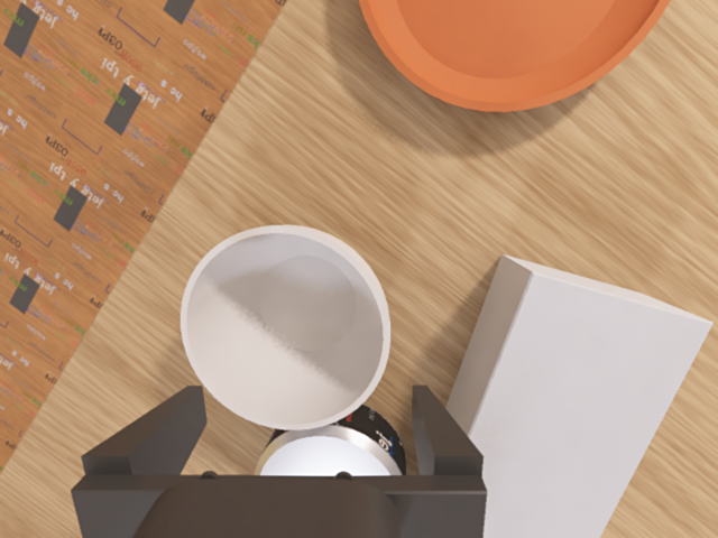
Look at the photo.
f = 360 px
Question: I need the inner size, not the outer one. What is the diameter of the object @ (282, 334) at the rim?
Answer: 9.1cm

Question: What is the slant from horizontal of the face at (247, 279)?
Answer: 52°

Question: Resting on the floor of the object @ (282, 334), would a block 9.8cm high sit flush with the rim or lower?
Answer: no

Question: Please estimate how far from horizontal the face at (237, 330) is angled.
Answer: 60°

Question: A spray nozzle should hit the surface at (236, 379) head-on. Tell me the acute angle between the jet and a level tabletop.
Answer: 8°

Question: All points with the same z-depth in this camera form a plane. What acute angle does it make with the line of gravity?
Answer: 77°

